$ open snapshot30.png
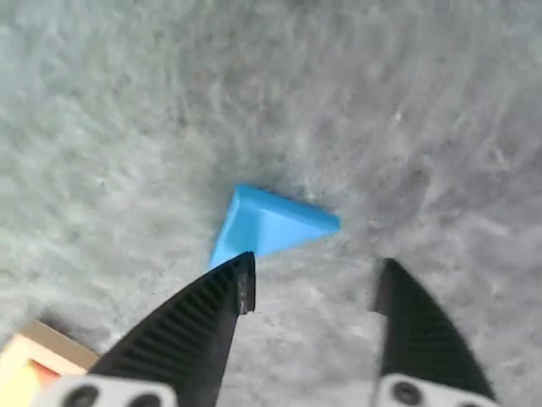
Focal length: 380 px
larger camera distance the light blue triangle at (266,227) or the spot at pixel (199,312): light blue triangle at (266,227)
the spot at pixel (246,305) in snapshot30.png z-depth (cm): 11.6
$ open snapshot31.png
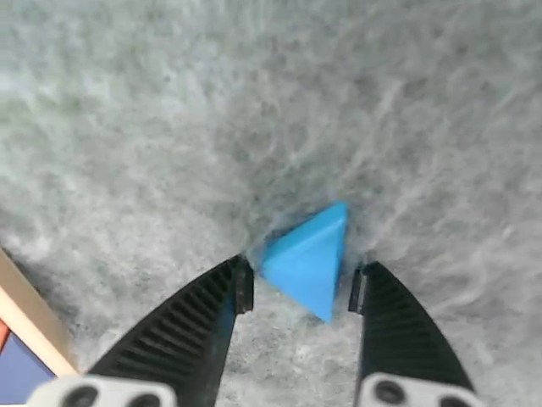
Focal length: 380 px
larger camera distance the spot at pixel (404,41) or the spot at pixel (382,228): spot at pixel (382,228)
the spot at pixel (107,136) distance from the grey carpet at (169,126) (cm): 1.6
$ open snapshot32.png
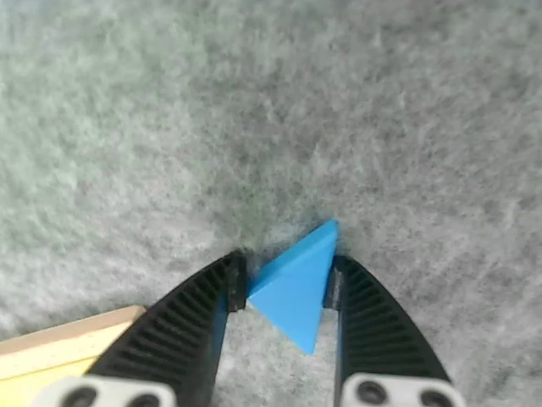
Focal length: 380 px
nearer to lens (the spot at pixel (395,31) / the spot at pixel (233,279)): spot at pixel (395,31)
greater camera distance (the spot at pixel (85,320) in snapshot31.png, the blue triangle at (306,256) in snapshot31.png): spot at pixel (85,320) in snapshot31.png
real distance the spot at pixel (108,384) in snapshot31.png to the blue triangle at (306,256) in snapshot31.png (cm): 5.6
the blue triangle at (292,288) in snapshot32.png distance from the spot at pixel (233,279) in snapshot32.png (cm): 1.7
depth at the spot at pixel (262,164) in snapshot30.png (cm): 12.2
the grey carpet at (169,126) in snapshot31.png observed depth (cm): 9.0
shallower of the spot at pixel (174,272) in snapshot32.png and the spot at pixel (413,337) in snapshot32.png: spot at pixel (413,337) in snapshot32.png
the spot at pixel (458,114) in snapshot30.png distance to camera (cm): 11.3
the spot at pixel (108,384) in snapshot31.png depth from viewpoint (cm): 7.3
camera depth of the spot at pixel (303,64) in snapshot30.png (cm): 10.9
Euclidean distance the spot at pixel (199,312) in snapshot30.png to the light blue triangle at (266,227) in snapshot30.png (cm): 3.7
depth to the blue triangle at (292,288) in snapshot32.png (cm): 10.9
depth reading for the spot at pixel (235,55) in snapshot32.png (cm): 8.7
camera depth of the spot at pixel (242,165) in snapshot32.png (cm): 9.9
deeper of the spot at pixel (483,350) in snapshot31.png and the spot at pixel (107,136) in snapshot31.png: spot at pixel (483,350) in snapshot31.png
